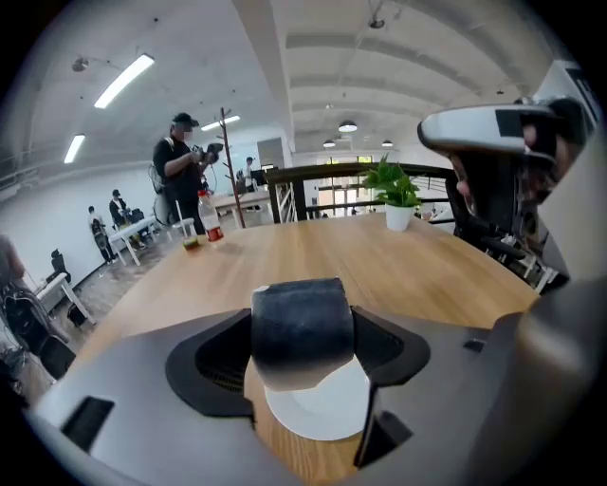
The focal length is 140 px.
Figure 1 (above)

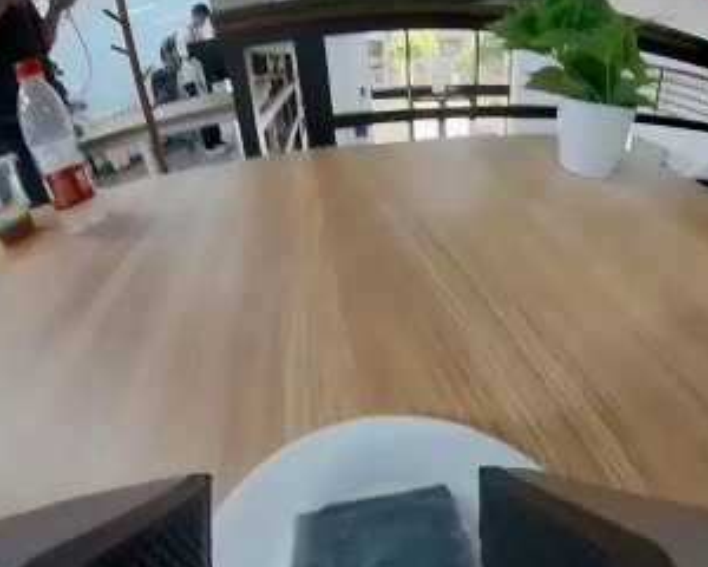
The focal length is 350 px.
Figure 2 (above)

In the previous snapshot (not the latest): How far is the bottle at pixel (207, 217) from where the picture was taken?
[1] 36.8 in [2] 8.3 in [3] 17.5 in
3
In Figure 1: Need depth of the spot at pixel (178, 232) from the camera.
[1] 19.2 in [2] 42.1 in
1
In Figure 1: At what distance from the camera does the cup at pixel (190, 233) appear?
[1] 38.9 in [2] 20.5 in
2
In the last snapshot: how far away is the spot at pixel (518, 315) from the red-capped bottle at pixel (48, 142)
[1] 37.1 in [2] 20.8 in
2
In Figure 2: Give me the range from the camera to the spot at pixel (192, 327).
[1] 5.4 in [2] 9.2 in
2
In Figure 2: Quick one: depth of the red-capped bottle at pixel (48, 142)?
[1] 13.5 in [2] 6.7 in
1
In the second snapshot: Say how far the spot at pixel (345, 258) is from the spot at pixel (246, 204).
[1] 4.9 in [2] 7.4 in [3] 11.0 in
2
